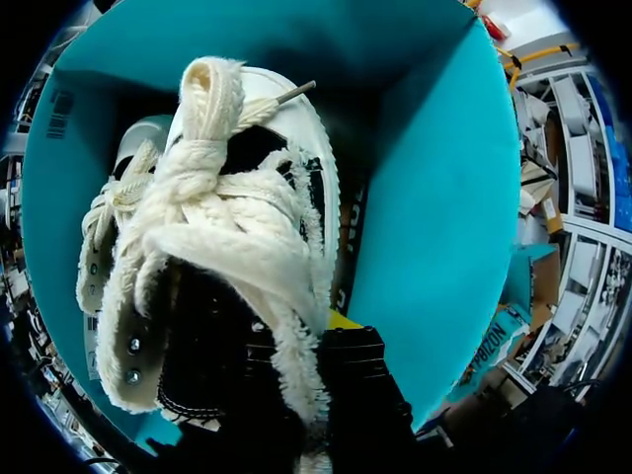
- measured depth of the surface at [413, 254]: 11.1 cm.
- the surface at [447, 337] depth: 7.7 cm.
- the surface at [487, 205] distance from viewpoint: 6.4 cm.
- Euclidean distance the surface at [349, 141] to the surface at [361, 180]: 3.9 cm.
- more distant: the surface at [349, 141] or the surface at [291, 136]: The surface at [349, 141].
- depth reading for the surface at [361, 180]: 17.8 cm.
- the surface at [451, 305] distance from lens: 7.9 cm.
